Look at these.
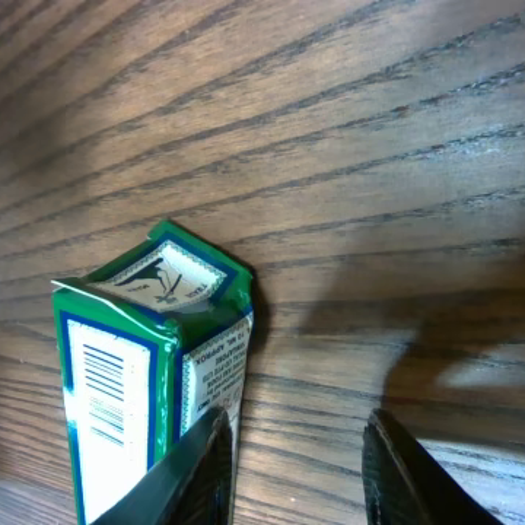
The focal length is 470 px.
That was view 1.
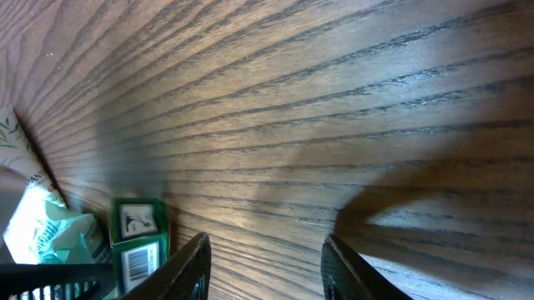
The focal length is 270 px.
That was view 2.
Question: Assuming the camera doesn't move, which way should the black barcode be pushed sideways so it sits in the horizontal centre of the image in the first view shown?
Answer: right

